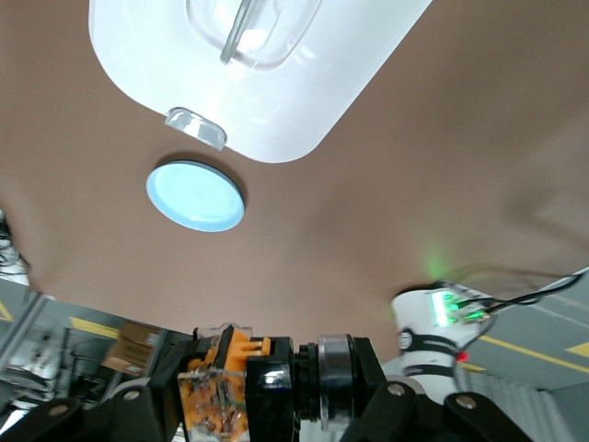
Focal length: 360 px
| which farther the point at x=8, y=166 or the point at x=430, y=163 | the point at x=8, y=166 |
| which farther the point at x=410, y=88 or the point at x=434, y=326 | the point at x=434, y=326 |
| which farther the point at x=32, y=182 or the point at x=119, y=143 | the point at x=32, y=182 |
| camera depth of the point at x=376, y=234 | 725 mm |
